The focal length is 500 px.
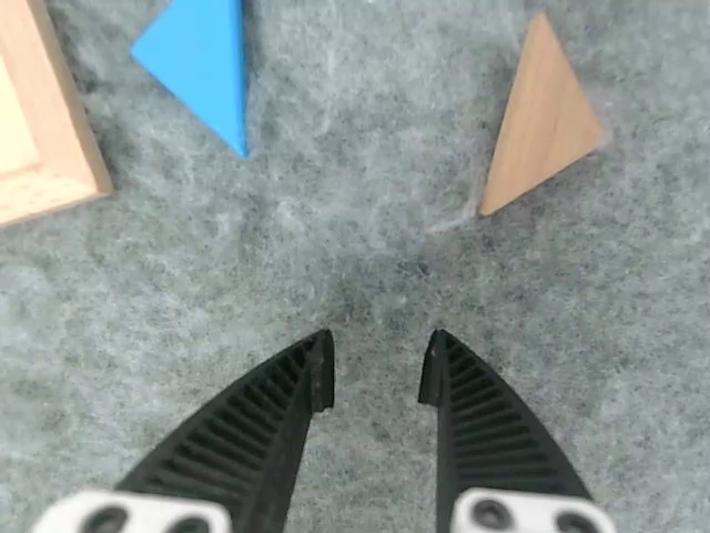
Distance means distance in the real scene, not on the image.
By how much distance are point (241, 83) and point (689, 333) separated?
0.139 m

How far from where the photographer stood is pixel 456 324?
13.8cm

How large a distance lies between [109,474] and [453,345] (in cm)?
9.8

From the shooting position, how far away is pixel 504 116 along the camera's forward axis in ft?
0.427

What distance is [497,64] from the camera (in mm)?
129

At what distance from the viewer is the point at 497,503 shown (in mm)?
68

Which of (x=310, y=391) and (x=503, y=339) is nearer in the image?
(x=310, y=391)

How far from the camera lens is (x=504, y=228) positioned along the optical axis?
0.444ft

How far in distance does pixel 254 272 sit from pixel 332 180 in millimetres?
31

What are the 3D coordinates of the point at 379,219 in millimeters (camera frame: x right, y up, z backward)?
(8, 11, -132)

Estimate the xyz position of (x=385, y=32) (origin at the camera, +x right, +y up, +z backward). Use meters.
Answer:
(0.009, 0.057, -0.125)

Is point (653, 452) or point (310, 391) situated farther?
point (653, 452)

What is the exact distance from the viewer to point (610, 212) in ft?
0.450

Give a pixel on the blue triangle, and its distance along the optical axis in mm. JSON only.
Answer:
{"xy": [201, 61], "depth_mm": 117}

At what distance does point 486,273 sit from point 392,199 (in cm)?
3.3

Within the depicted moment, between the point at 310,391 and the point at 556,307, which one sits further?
the point at 556,307

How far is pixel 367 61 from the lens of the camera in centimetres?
12.6

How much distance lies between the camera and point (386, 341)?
0.137m

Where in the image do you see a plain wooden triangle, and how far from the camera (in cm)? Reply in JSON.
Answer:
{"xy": [544, 111], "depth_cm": 12.2}
